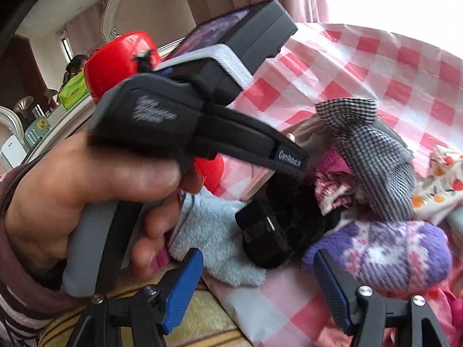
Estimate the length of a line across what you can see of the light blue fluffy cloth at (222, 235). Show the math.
Real span ~ 7.7 cm
Endpoints: (209, 273), (236, 200)
Span in pixels = sqrt((236 - 209)**2 + (273 - 200)**2) = 78 px
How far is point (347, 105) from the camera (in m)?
0.154
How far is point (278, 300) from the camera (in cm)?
16.5
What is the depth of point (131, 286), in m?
0.142
